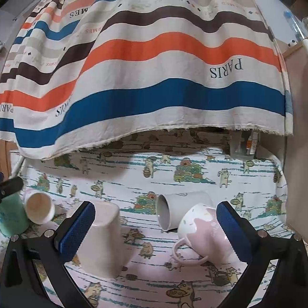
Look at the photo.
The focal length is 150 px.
Input: The pink-white mug @ (206, 233) is how far from the camera?
(A) 77.4 cm (B) 160.5 cm (C) 18.0 cm (D) 37.3 cm
Output: (C)
Input: The spot at (186, 217) is how far from the camera?
(A) 21.8 cm (B) 41.0 cm
Output: (A)
Input: The white-grey cup @ (180, 209) is how far from the camera?
(A) 26.3 cm (B) 46.1 cm (C) 15.0 cm (D) 80.9 cm
Output: (A)
